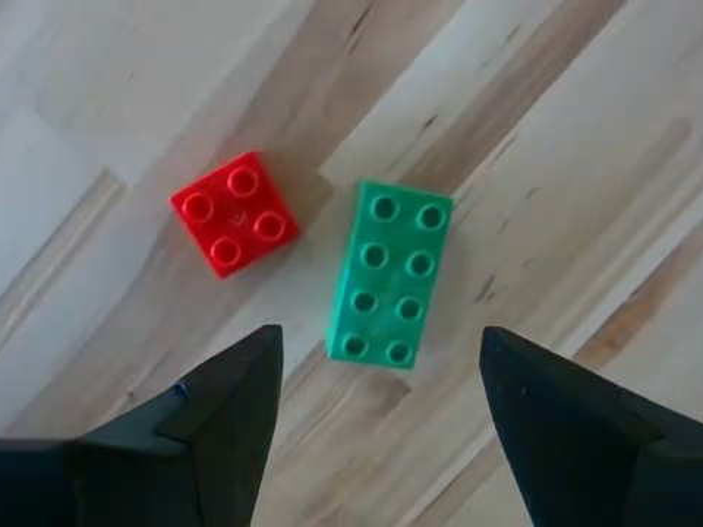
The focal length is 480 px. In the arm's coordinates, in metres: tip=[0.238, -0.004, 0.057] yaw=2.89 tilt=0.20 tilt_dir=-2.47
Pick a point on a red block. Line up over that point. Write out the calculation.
Red block: at (235, 215)
Spot straight below the gripper: (359, 296)
Error right in the picture ≈ -0.040 m
Error up in the picture ≈ 0.027 m
Picture right, in the arm's axes = (cos(yaw), sin(yaw)) = (cos(2.89), sin(2.89)) = (-0.969, 0.249)
Picture up, in the arm's axes = (-sin(yaw), cos(yaw)) = (-0.249, -0.969)
Move = error right × picture right + error up × picture up = -0.040 × (-0.969, 0.249) + 0.027 × (-0.249, -0.969) = (0.032, -0.036) m
New position = tip + move = (0.238, -0.004) + (0.032, -0.036) = (0.270, -0.040) m
Length of the move = √(0.032² + (-0.036)²) = 0.048 m
Lined up before moving (within 0.02 m)? 0.048 ≥ 0.02, so no
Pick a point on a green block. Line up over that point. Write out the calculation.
Green block: at (387, 274)
Spot straight below the gripper: (359, 296)
Error right in the picture ≈ 0.010 m
Error up in the picture ≈ 0.007 m
Picture right, in the arm's axes = (cos(yaw), sin(yaw)) = (cos(2.89), sin(2.89)) = (-0.969, 0.249)
Picture up, in the arm's axes = (-sin(yaw), cos(yaw)) = (-0.249, -0.969)
Move = error right × picture right + error up × picture up = 0.010 × (-0.969, 0.249) + 0.007 × (-0.249, -0.969) = (-0.011, -0.004) m
New position = tip + move = (0.238, -0.004) + (-0.011, -0.004) = (0.227, -0.008) m
Length of the move = √((-0.011)² + (-0.004)²) = 0.012 m
Lined up before moving (within 0.02 m)? 0.012 < 0.02, so yes
